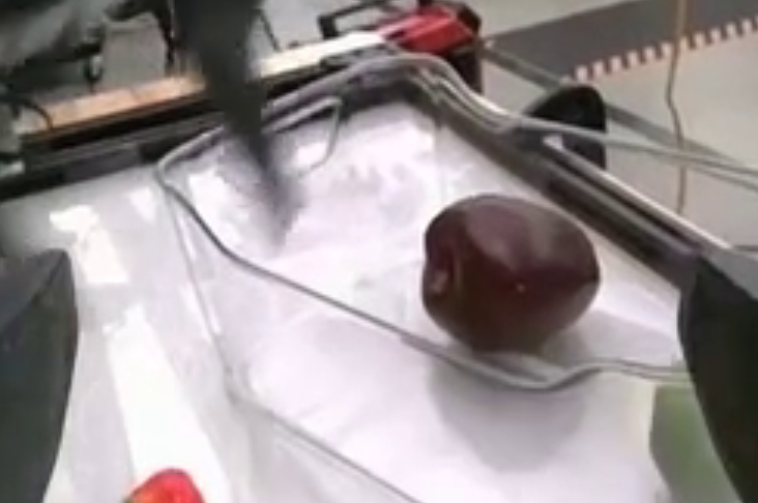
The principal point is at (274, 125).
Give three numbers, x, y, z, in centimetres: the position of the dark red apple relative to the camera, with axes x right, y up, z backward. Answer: (9.5, -6.0, -40.9)
